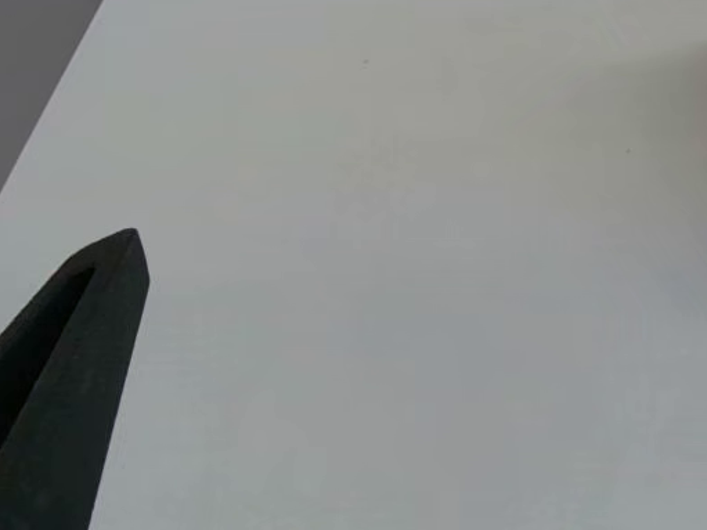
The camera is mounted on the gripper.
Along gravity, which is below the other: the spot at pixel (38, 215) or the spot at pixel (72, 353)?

The spot at pixel (38, 215)

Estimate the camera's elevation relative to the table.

11.3 inches

